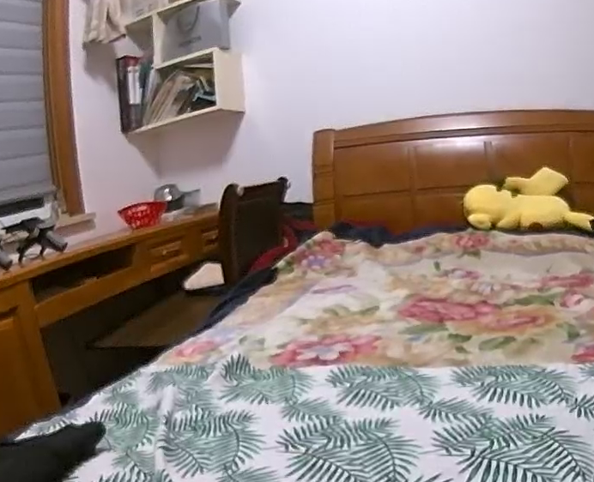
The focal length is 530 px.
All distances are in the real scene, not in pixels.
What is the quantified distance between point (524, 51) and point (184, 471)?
2056 mm

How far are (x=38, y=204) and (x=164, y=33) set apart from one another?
0.973 m

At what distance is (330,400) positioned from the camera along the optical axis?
770mm

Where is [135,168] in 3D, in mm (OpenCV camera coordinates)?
(-798, -381, 2519)

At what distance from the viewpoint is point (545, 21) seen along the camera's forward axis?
1.928m

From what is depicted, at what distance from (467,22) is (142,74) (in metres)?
1.480

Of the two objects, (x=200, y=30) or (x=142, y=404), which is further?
(x=200, y=30)

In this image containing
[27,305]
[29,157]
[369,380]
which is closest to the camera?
[369,380]

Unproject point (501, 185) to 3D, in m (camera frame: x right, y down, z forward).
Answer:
(0.780, -0.239, 1.951)

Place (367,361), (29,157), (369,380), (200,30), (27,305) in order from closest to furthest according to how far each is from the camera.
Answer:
(369,380) → (367,361) → (27,305) → (29,157) → (200,30)

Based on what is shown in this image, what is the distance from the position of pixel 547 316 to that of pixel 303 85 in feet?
5.458

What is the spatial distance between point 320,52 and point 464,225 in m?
1.050

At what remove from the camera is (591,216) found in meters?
1.637

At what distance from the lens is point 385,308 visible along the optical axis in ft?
4.144

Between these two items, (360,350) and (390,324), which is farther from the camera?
(390,324)

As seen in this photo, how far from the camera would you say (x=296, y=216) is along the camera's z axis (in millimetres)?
2337

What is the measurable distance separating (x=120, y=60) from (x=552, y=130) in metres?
1.950

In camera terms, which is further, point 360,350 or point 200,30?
point 200,30

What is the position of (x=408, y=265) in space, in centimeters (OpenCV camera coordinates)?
(35.4, 7.6, 166.9)

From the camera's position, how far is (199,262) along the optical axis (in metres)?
2.229

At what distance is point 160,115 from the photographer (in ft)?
7.899

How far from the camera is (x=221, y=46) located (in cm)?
230.3

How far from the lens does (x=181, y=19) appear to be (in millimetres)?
2315
